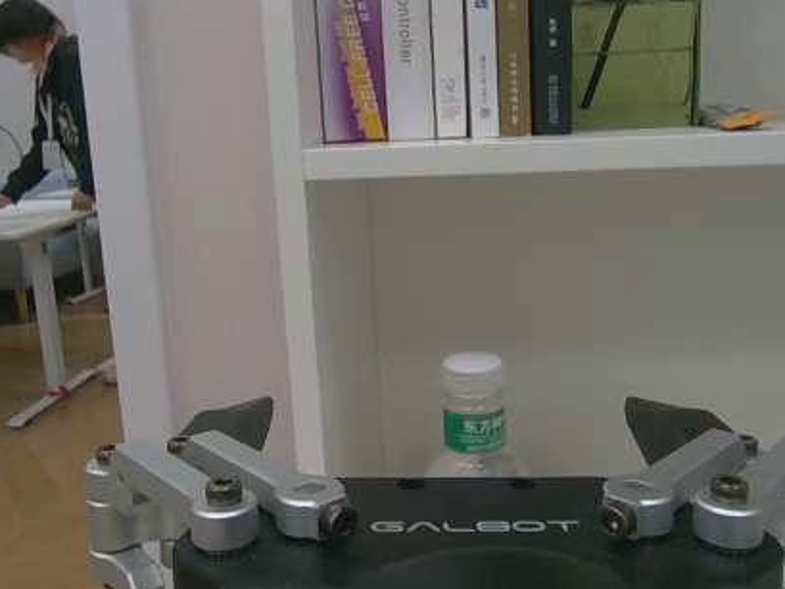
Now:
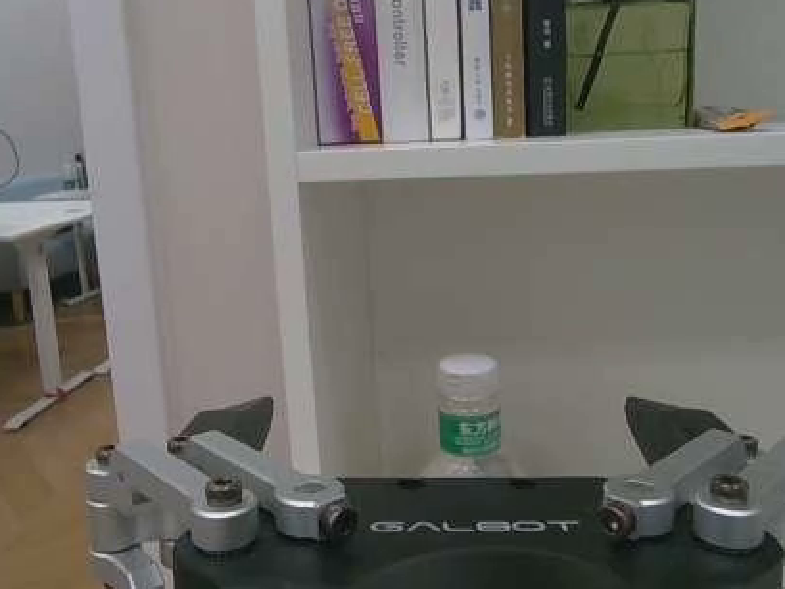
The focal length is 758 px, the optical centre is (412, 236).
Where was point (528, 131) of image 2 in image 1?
[534, 129]
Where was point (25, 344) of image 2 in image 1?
[29, 342]
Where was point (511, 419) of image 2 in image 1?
[515, 417]
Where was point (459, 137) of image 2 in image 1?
[464, 135]
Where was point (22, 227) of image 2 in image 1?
[25, 225]
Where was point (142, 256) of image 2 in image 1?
[147, 254]
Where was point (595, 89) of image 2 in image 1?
[601, 88]
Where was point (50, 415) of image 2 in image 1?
[54, 413]
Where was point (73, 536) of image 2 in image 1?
[77, 533]
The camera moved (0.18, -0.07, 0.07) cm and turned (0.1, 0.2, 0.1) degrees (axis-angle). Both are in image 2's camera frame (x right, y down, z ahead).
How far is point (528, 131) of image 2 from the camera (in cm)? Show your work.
Match in image 1: (534, 129)
Lens distortion: small
With the camera's turn undone = (534, 129) rotated by (-0.1, -0.2, -0.1) degrees = (531, 130)
Disparity in x = 531 - 528 = 3 px, too small to triangulate
Estimated depth ≈ 47.9 cm
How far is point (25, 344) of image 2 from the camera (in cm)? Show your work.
Match in image 1: (29, 342)
Lens distortion: small
With the camera's turn undone = (29, 342) rotated by (-0.1, -0.2, -0.1) degrees = (26, 344)
Disparity in x = 26 - 25 = 1 px, too small to triangulate
Estimated depth ≈ 368.8 cm
